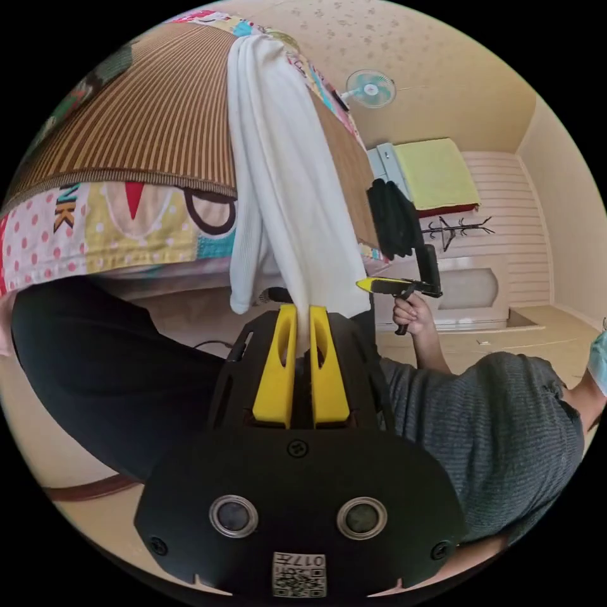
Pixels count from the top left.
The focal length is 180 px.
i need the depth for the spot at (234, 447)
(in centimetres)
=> Depth: 4.4 centimetres.
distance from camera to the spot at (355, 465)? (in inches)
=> I'd estimate 1.6 inches.
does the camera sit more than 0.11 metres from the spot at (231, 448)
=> No
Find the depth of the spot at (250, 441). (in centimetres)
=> It's about 4.7 centimetres away.
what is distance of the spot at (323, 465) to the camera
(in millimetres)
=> Roughly 41 millimetres from the viewpoint.
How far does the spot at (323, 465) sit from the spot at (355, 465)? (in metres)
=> That's roughly 0.010 metres.
